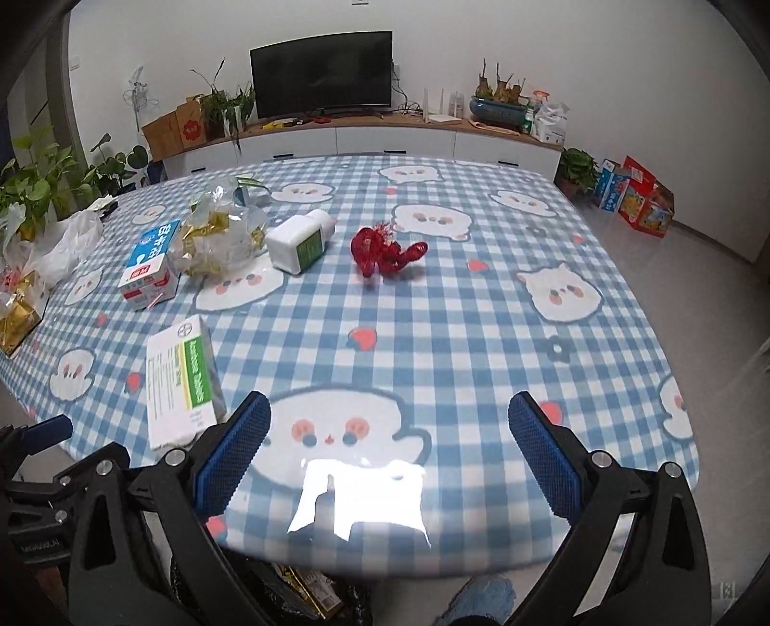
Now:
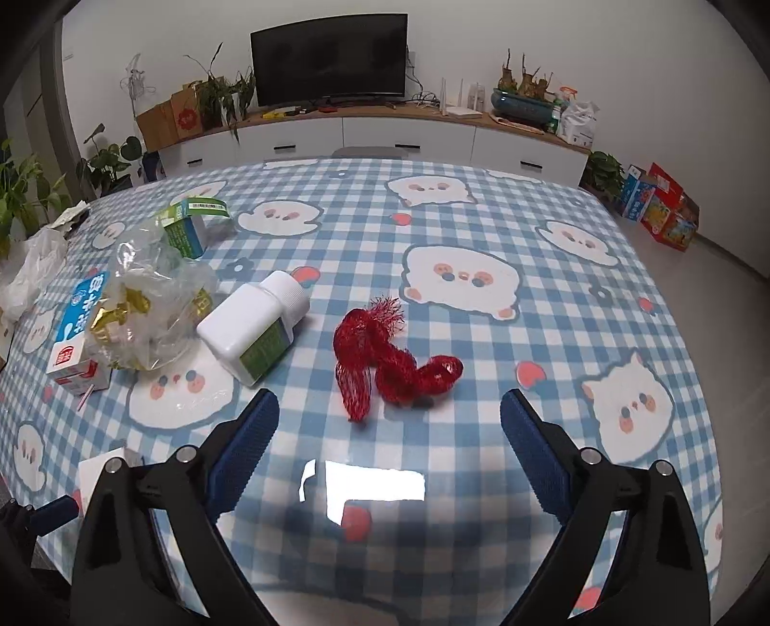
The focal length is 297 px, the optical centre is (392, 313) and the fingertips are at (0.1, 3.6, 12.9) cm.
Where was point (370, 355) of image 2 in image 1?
[374, 251]
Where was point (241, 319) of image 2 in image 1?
[296, 227]
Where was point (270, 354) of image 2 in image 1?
[311, 253]
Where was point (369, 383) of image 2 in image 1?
[373, 267]
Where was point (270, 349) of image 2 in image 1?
[311, 250]
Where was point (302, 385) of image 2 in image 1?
[331, 272]
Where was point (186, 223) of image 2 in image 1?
[238, 191]
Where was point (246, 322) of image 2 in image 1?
[300, 228]
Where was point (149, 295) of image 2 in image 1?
[230, 219]
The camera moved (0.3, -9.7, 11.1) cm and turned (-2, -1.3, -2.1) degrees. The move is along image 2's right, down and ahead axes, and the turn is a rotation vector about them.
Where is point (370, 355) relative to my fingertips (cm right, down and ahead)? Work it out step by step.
In image 1: (374, 251)
Lens distortion: small
Corrected for the turn = (374, 251) rotated by (2, 1.3, 2.1) degrees = (383, 240)
Disparity in y = 240 - 355 = -115 px
Pixels from centre = 240 - 313 = -73 px
Depth = (focal length * move down - pixels from centre * move ahead) / disparity = (297 * (-9.7) - (-73) * 11.1) / (-115) = (-2880.9 - (-810.3)) / (-115) = -2070.6 / (-115) = 18.0 cm
Right of the camera = (x - centre x) * depth / focal length = (370 - 392) * 18.0 / 297 = -1.3 cm
Down from the camera = (y - centre y) * depth / focal length = (355 - 313) * 18.0 / 297 = 2.5 cm
From the fingertips = (right, down, depth) - fingertips = (-1.3, 2.5, 18.0) - (0.1, 3.6, 12.9) = (-1.4, -1.1, 5.1) cm
Between the fingers? no
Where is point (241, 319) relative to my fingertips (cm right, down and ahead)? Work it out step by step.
In image 1: (296, 227)
Lens distortion: too large to triangulate
Depth by eye ≈ 15.6 cm
Right of the camera ≈ -8.7 cm
Down from the camera ≈ 0.3 cm
From the fingertips = (right, down, depth) - fingertips = (-8.7, 0.3, 15.6) - (0.1, 3.6, 12.9) = (-8.8, -3.3, 2.7) cm
Between the fingers? no
